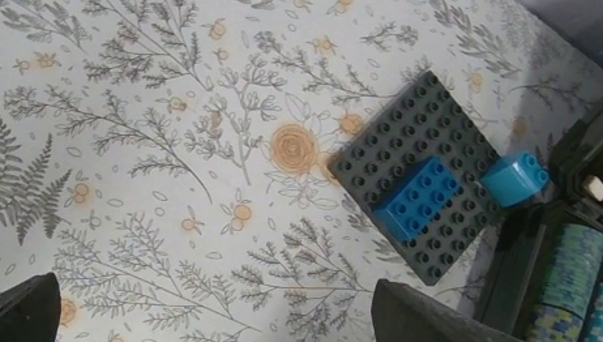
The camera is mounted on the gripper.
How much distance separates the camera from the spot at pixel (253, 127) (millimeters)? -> Maybe 432 mm.
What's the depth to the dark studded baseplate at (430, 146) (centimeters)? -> Its depth is about 48.2 cm.
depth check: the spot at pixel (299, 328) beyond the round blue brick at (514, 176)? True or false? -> False.
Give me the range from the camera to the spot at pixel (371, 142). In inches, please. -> Close to 18.1 in.
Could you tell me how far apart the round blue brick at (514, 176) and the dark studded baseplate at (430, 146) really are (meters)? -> It's about 0.071 m.
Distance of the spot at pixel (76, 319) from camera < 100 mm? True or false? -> False.
